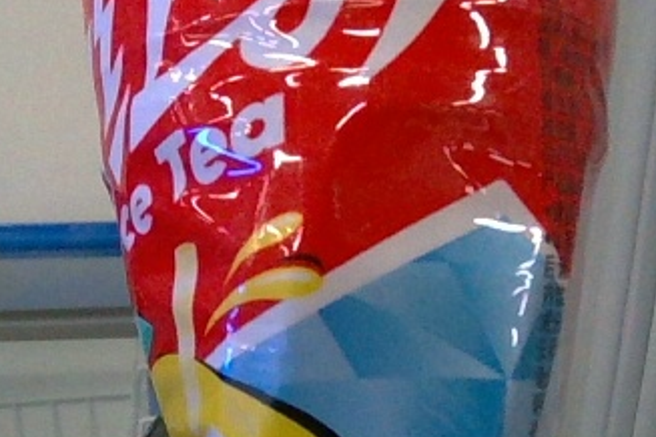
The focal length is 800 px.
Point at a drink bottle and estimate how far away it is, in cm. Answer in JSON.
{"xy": [352, 155], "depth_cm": 6.6}
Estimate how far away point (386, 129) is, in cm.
6.6
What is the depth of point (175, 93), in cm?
7.4
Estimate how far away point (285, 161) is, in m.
0.067
